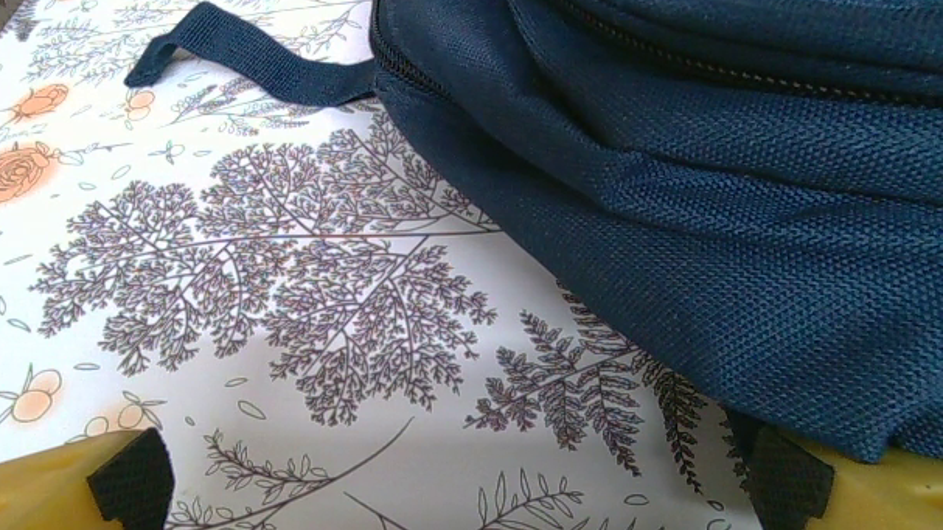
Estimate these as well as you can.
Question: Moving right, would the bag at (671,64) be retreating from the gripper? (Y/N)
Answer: Y.

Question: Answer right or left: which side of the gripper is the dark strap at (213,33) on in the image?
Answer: Left.

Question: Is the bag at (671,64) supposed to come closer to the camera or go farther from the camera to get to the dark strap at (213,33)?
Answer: Farther.

